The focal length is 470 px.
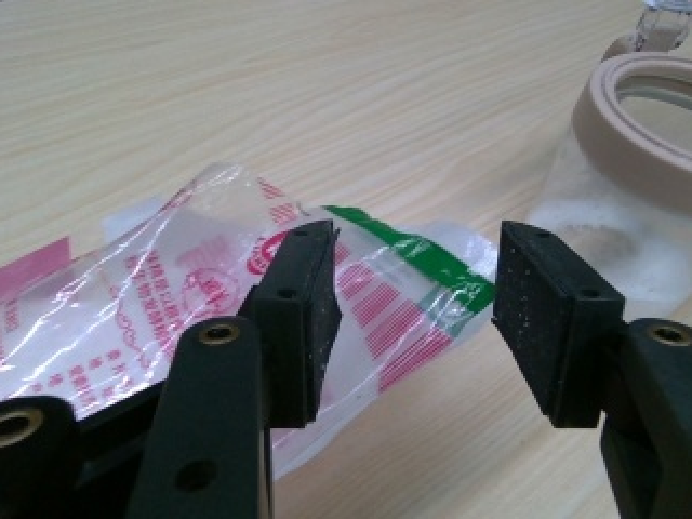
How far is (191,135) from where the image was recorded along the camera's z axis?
0.285 m

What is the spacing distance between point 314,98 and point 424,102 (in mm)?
74

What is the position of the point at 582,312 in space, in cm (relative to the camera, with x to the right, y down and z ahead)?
(3.8, 0.9, 7.3)

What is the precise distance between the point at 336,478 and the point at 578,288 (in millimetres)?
125

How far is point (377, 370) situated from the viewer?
0.136 m

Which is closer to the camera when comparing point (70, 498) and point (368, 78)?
point (70, 498)

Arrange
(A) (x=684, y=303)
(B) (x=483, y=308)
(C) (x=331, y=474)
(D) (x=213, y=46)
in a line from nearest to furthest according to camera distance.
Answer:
(B) (x=483, y=308)
(C) (x=331, y=474)
(A) (x=684, y=303)
(D) (x=213, y=46)

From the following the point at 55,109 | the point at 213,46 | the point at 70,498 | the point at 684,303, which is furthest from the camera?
the point at 213,46

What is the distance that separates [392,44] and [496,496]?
321 mm

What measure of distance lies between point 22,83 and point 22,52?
0.038m

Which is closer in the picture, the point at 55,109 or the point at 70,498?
the point at 70,498

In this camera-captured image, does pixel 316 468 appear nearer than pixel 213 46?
Yes

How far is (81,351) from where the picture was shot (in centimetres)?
14.5

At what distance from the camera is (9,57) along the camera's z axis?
0.332 meters

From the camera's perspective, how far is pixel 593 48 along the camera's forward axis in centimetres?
37.2

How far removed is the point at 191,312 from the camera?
0.162 meters

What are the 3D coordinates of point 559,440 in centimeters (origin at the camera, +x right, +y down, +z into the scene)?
(8.3, 7.0, 17.5)

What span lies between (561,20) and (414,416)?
1.275ft

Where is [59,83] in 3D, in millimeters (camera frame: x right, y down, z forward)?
(-182, -113, 315)

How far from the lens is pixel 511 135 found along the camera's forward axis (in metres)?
0.293

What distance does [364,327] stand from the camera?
0.147 m

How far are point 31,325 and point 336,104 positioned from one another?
22.1cm

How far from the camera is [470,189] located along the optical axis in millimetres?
261
